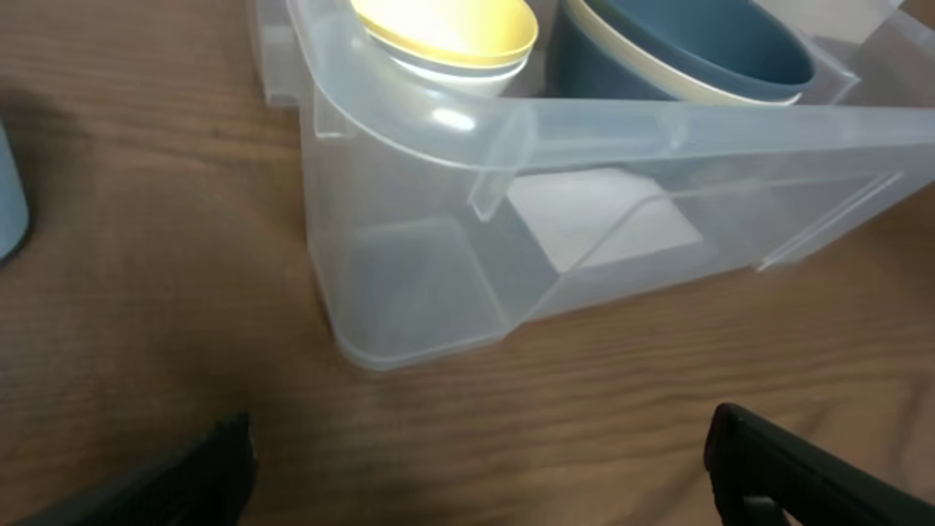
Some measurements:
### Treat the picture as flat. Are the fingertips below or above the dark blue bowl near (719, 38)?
The fingertips appear below the dark blue bowl near (719, 38) in the picture.

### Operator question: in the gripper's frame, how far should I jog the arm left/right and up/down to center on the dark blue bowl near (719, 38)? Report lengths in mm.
Move 189 millimetres right and 69 millimetres up.

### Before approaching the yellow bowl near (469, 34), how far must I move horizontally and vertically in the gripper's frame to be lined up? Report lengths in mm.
Move the gripper 1 millimetre left and 71 millimetres up.

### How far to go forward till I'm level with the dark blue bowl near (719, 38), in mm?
Still 328 millimetres.

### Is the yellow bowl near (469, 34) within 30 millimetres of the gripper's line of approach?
no

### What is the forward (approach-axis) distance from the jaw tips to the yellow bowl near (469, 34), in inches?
That'd be 10.8 inches.

